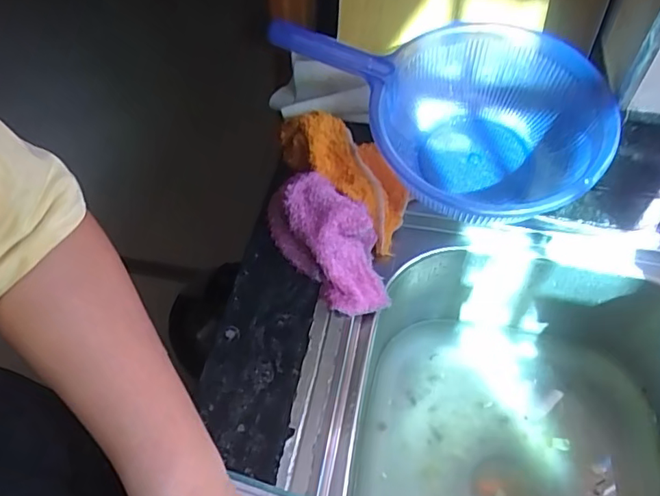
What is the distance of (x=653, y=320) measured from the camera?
56.7 cm

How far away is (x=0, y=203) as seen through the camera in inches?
10.75

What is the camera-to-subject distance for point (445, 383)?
0.662 metres

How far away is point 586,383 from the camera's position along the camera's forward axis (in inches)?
27.01

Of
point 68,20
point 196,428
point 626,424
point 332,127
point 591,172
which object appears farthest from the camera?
point 68,20

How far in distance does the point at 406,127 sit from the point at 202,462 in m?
0.452

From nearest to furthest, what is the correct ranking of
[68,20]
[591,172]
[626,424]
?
[591,172] → [626,424] → [68,20]

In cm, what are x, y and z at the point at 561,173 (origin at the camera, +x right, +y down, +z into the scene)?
(25.3, -8.1, 59.8)

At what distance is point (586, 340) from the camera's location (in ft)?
2.175

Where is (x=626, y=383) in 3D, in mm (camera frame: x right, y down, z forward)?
(355, 162, 656)

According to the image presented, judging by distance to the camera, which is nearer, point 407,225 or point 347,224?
point 347,224

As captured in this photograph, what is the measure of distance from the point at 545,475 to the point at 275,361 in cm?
34.6

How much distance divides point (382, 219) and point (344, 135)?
0.355 feet

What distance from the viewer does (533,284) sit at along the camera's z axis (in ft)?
2.054

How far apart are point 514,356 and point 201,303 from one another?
2.319 ft

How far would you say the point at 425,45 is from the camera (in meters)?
0.618

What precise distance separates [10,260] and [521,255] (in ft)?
1.593

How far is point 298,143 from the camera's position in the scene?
0.609 m

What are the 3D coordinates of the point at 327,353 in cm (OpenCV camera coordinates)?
(-0.2, 9.6, 49.4)

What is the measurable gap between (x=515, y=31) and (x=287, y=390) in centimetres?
46.9

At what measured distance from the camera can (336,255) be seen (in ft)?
1.699

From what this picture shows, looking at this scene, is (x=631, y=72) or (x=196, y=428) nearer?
(x=196, y=428)

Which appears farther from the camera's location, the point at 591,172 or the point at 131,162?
the point at 131,162
